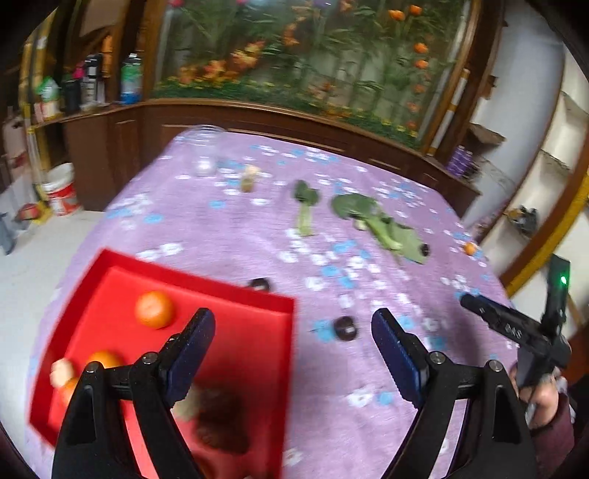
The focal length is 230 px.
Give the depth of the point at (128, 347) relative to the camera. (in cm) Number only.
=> 16.3
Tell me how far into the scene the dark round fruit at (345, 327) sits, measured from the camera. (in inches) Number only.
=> 9.0
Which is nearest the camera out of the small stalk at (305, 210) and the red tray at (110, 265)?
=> red tray
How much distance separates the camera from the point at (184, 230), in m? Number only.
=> 0.292
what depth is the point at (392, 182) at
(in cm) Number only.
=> 60.8
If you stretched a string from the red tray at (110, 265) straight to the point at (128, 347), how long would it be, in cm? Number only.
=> 10.9
